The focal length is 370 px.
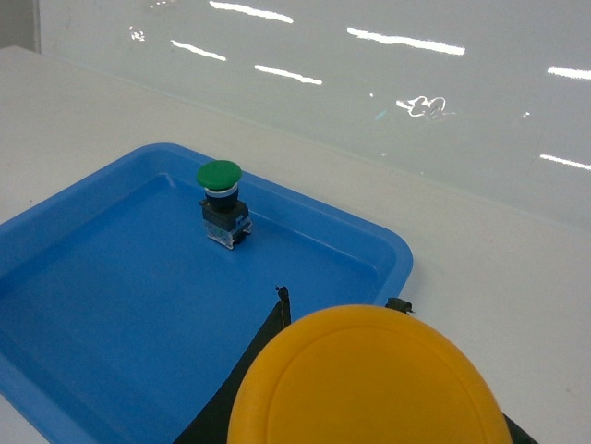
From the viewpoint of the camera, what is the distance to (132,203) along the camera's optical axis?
0.396 m

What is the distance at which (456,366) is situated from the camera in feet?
0.219

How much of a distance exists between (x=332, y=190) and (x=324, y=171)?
0.129 ft

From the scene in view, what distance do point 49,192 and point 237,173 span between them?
0.829 feet

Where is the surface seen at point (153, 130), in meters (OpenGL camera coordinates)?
(-0.207, 0.136, -0.517)

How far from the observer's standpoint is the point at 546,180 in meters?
0.395

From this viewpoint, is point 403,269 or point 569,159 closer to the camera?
point 403,269

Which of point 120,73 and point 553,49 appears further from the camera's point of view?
point 120,73

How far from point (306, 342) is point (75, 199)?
0.372 meters

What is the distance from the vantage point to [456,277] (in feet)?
1.087

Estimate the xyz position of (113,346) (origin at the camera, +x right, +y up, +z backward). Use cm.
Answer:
(-14.1, -8.9, -27.4)

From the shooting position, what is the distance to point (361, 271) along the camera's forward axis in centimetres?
33.3

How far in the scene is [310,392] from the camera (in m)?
0.064

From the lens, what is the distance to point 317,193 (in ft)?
1.372

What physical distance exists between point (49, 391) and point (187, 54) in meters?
0.509

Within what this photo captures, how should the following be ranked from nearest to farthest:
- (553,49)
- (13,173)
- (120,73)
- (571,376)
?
(571,376)
(553,49)
(13,173)
(120,73)

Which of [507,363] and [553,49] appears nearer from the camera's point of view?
[507,363]

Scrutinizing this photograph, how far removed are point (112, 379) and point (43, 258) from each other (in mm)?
155

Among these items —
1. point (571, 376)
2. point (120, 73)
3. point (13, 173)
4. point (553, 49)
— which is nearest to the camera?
point (571, 376)

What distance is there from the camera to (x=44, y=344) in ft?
0.898

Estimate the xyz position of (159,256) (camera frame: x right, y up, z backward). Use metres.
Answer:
(-0.131, -0.027, -0.341)

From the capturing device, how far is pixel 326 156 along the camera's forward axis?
48.0cm

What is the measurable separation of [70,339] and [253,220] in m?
0.185
